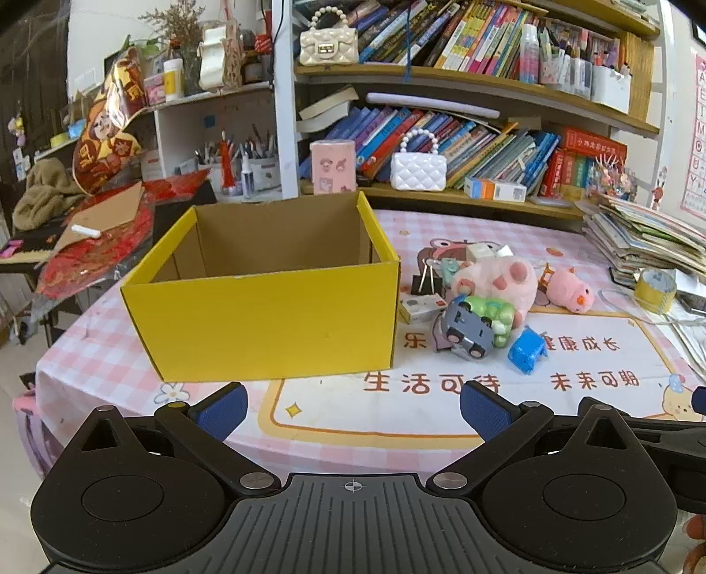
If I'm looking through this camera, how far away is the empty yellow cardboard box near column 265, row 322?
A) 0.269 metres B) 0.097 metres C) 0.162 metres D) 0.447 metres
A

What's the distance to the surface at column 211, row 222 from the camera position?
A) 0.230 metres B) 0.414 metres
B

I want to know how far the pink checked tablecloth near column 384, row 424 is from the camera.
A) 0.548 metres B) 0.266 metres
B

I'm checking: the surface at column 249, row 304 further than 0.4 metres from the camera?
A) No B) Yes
A

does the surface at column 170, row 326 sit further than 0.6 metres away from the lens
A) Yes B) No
B

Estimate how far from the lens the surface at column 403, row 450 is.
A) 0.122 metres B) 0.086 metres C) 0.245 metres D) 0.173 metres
C

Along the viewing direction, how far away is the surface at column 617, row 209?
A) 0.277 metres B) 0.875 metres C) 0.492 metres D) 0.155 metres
C

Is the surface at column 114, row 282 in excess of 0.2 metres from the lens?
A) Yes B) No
A

